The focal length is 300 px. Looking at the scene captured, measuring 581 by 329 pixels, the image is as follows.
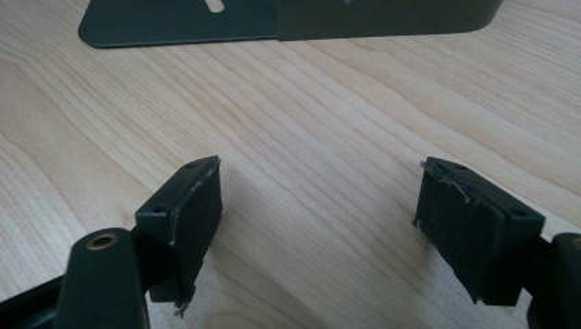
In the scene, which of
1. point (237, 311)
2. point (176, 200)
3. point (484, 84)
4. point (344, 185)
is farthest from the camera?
point (484, 84)

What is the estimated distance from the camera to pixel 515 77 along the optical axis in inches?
5.34

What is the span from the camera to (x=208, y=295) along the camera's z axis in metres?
0.092

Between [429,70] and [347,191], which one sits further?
[429,70]

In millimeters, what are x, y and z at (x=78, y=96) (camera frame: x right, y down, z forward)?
(-94, -30, 132)

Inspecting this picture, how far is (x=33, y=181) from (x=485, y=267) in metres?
0.147

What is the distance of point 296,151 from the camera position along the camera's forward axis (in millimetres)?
117

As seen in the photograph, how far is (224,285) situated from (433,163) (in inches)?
2.89

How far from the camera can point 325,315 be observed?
0.089 meters

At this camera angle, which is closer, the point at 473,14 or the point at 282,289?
the point at 282,289

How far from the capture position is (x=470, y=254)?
6.7 cm

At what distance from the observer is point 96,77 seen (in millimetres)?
138

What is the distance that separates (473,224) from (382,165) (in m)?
0.050

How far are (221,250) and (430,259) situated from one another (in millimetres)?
69

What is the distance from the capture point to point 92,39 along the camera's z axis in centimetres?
14.9

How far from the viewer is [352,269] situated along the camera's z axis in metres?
0.096

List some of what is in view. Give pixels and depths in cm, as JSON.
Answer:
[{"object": "black plate", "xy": [274, 21], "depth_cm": 15.4}]

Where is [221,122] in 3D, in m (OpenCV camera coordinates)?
(-0.029, -0.017, 0.124)
